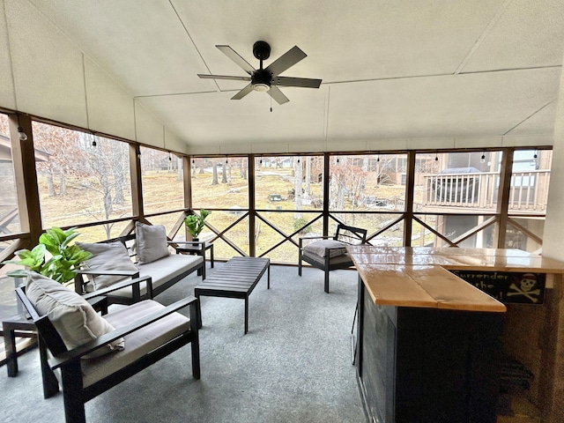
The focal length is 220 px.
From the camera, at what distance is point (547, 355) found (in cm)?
117

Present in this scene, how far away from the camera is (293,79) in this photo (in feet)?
6.90

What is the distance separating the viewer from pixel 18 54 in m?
2.10

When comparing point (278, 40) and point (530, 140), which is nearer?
point (278, 40)

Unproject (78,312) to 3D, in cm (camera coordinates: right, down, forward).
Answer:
(-114, 56, 126)

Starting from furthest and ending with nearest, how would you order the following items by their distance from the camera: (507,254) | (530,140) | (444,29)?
(530,140) > (444,29) > (507,254)

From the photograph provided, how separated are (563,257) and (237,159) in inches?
183

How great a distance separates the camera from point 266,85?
7.00 feet

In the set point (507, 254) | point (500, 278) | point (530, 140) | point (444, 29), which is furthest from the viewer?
point (530, 140)

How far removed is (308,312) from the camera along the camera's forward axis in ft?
9.23

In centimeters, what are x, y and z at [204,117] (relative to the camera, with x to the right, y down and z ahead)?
(-130, -158, 378)

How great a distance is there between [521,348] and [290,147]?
12.7 feet

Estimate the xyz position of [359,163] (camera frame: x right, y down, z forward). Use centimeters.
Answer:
(162, -100, 468)

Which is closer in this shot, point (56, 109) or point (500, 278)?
point (500, 278)

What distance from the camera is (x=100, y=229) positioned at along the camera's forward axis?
3.49 m

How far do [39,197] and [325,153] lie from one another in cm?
402

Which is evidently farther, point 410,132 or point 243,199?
point 243,199

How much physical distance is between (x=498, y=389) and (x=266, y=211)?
4.09m

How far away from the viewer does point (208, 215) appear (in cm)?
471

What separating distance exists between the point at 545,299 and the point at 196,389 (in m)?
2.26

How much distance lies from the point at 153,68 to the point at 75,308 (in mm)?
2833

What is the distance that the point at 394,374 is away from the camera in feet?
3.04

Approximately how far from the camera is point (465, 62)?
2.44 meters
